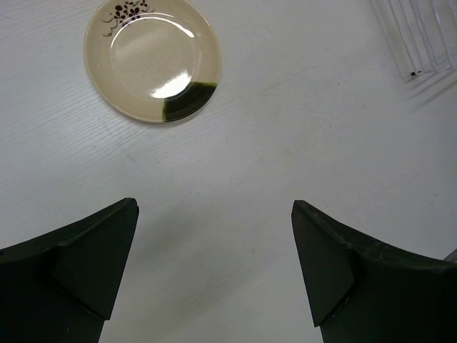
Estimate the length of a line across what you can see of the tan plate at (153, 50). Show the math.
Real span ≈ 15.6 cm
Edge pixels: (85, 61), (220, 61)
Apparent span = 220 − 85 = 135 px
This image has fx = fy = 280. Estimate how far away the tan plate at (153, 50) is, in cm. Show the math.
Depth = focal length × real span ÷ apparent span = 280 × 15.6 ÷ 135 = 32.4 cm
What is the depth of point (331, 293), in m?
0.094
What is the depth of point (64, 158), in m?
0.308
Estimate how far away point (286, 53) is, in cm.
37.7
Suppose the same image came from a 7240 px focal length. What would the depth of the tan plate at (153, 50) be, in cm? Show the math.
Depth = focal length × real span ÷ apparent span = 7240 × 15.6 ÷ 135 = 836.6 cm
